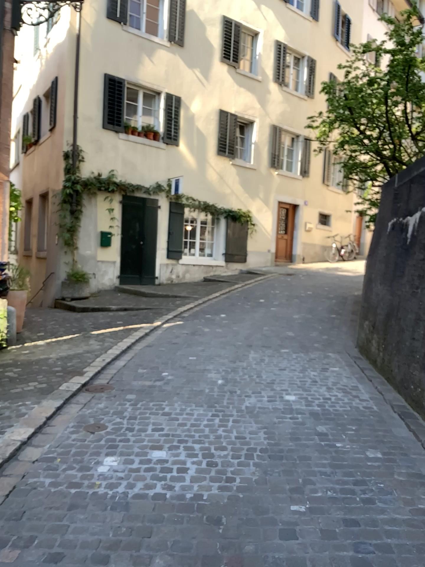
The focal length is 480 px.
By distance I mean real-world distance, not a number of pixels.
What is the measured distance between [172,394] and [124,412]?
58 cm

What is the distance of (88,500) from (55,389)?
73.9 inches

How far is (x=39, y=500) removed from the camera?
2504 millimetres

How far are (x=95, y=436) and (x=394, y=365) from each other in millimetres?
2894

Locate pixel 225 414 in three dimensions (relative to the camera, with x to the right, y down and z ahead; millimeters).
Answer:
(98, 1050, 3770)

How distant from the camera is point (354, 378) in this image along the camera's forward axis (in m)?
4.76

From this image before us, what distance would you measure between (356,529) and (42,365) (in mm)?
3600

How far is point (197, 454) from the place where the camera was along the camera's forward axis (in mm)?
3051

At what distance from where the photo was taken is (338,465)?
2936mm

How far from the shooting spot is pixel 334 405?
4004mm

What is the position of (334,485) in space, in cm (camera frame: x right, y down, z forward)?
(69, 115, 269)

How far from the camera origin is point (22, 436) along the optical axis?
3.18m

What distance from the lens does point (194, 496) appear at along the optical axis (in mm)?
2555

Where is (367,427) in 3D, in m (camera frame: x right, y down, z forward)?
(1.15, 1.09, 3.54)

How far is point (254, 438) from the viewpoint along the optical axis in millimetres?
3309

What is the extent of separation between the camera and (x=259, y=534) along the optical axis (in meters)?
2.25
